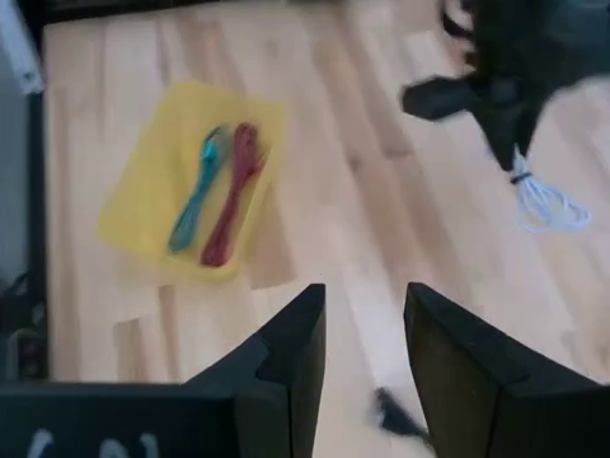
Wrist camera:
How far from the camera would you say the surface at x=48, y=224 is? 43.8 centimeters
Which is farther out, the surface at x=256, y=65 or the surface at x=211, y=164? the surface at x=256, y=65
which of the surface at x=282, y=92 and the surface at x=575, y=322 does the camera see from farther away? the surface at x=282, y=92
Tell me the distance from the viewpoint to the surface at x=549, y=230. 43.7 centimeters
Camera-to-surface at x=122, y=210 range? 40.9 centimeters
